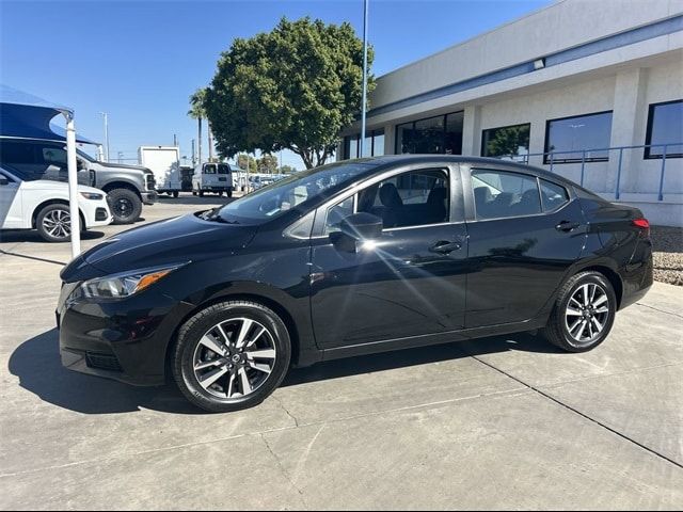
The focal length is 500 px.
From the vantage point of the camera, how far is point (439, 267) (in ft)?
11.8

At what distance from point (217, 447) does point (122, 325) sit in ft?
2.93

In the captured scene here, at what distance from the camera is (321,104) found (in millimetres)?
23000

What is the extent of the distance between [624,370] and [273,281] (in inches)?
113

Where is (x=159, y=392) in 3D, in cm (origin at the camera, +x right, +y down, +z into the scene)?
(-125, 93, 346)

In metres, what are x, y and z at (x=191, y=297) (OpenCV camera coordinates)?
(-0.89, 0.24, 2.98)

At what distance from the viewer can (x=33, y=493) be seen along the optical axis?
241 cm

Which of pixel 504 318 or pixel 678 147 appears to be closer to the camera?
pixel 504 318

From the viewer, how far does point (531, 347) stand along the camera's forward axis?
4461mm

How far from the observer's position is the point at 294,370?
3.88 meters

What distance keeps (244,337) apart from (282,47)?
2198 cm

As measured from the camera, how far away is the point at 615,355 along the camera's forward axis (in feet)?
14.1

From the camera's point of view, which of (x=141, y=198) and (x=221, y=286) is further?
(x=141, y=198)

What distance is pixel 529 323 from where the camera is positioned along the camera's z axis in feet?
13.3

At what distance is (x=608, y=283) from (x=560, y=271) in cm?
63

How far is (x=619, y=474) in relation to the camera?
262 cm

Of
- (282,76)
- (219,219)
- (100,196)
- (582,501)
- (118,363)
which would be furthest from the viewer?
(282,76)

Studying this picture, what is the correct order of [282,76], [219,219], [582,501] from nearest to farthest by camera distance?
[582,501] → [219,219] → [282,76]

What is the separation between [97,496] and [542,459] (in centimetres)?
227

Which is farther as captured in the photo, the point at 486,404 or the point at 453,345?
the point at 453,345

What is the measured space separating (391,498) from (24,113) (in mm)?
9007

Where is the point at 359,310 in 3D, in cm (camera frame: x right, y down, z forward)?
(12, 37, 338)

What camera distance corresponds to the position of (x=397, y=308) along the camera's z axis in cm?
349
